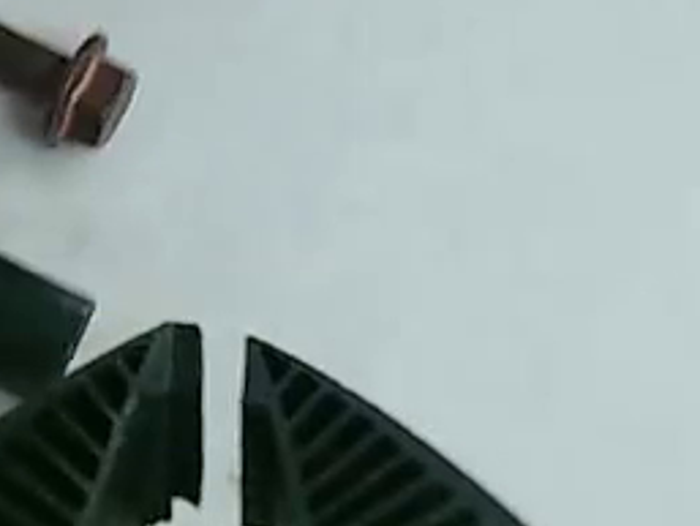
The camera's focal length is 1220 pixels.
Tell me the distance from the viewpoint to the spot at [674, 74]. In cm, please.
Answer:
Around 25.3 cm.
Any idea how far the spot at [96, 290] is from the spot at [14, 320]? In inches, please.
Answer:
Around 0.9 in, point to point.
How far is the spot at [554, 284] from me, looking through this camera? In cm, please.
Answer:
Somewhere near 22.6 cm.
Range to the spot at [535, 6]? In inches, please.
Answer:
Around 9.8 in.
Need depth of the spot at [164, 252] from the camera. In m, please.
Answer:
Its depth is about 0.202 m.
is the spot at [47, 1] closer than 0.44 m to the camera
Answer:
yes
